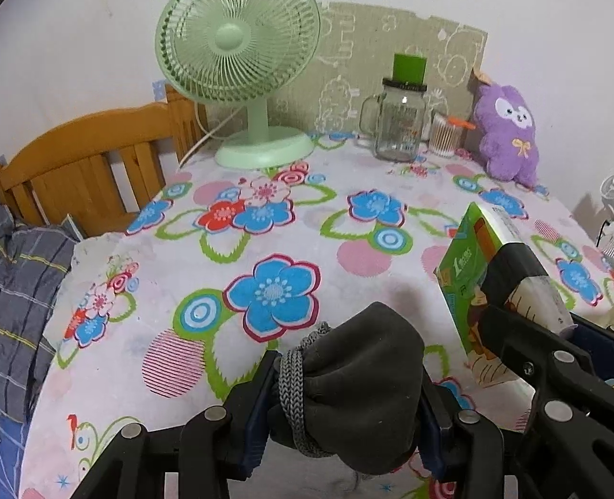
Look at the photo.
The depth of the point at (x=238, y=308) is 24.0 cm.
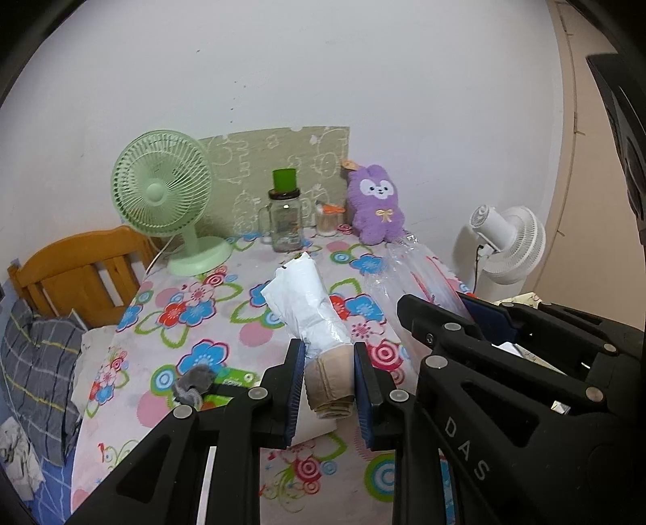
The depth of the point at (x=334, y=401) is 9.7 cm.
